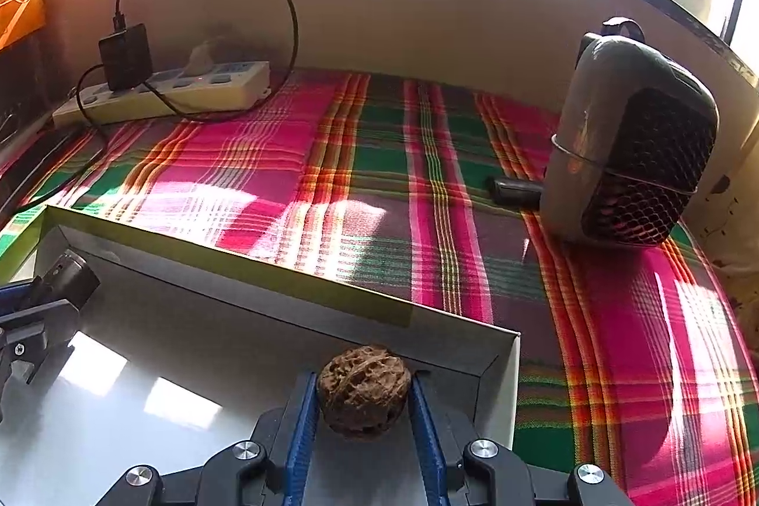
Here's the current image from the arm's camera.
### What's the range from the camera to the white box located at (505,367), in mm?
~112 mm

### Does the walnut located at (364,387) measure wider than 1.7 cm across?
yes

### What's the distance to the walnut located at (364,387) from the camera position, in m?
~0.105 m

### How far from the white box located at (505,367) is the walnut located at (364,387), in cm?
~4.8 cm

